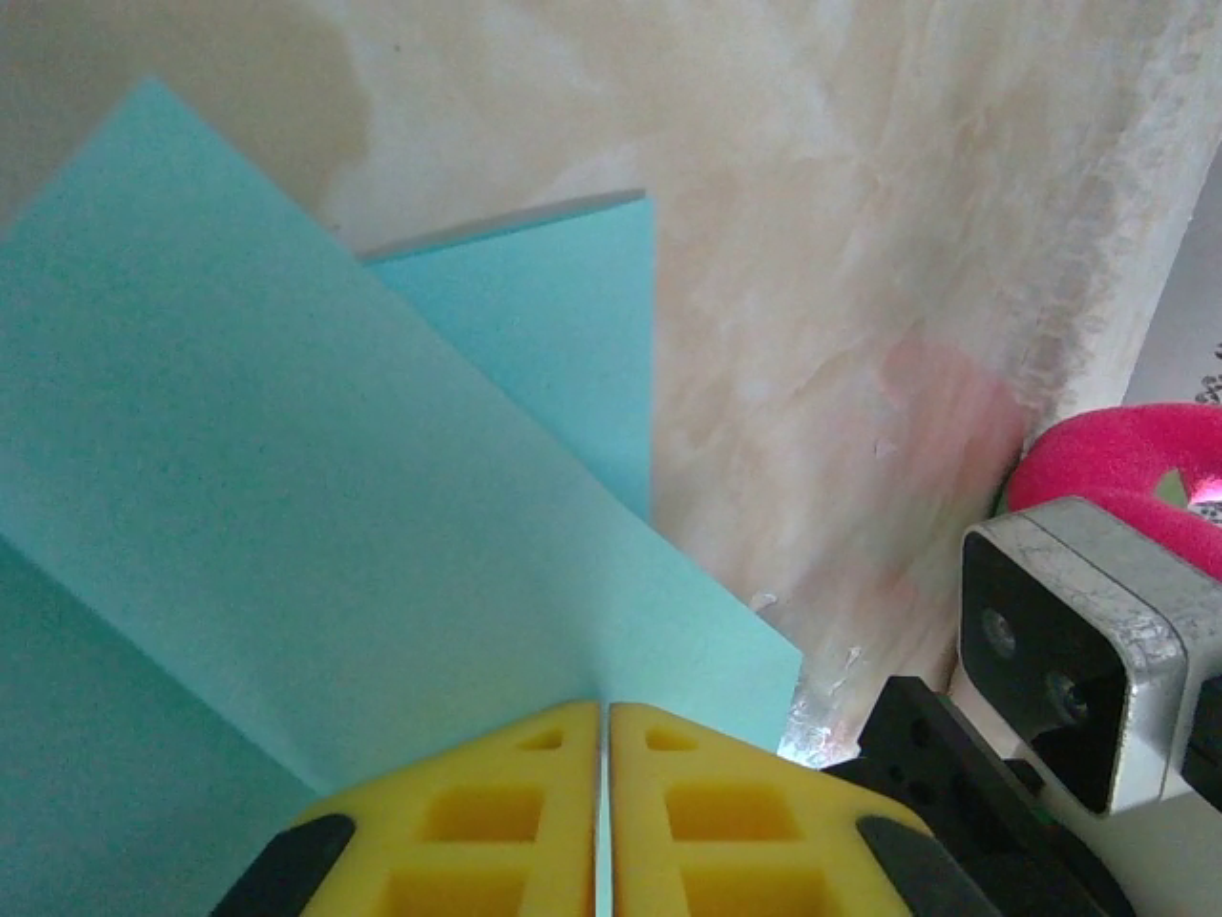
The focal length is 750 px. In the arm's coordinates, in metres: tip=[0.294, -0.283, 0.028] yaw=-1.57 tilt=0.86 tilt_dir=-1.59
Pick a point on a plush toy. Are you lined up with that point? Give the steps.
Plush toy: pixel (1148, 459)
Spot straight below the gripper: (529, 688)
Gap right in the picture ≈ 0.263 m
Gap up in the picture ≈ -0.047 m, ignoring height (the point only appears above the landing spot because of the viewpoint)
Picture right, in the arm's axes = (cos(yaw), sin(yaw)) = (cos(-1.57), sin(-1.57)) = (0.001, -1.000)
Picture up, in the arm's axes = (-sin(yaw), cos(yaw)) = (1.000, 0.001)
Move = gap right × picture right + gap up × picture up = 0.263 × (0.001, -1.000) + (-0.047) × (1.000, 0.001) = (-0.047, -0.263) m
New position = tip + move = (0.294, -0.283) + (-0.047, -0.263) = (0.247, -0.546) m
Length of the move = √((-0.047)² + (-0.263)²) = 0.267 m
Lined up (within 0.02 m)? 0.267 ≥ 0.02, so no
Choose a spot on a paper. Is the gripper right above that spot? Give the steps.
Paper: pixel (545, 300)
Spot straight below the gripper: (529, 688)
Gap right in the picture ≈ 0.004 m
Gap up in the picture ≈ 0.053 m
Picture right, in the arm's axes = (cos(yaw), sin(yaw)) = (cos(-1.57), sin(-1.57)) = (0.001, -1.000)
Picture up, in the arm's axes = (-sin(yaw), cos(yaw)) = (1.000, 0.001)
Move = gap right × picture right + gap up × picture up = 0.004 × (0.001, -1.000) + 0.053 × (1.000, 0.001) = (0.053, -0.004) m
New position = tip + move = (0.294, -0.283) + (0.053, -0.004) = (0.347, -0.287) m
Length of the move = √(0.053² + (-0.004)²) = 0.053 m
Lined up (within 0.02 m)? 0.053 ≥ 0.02, so no
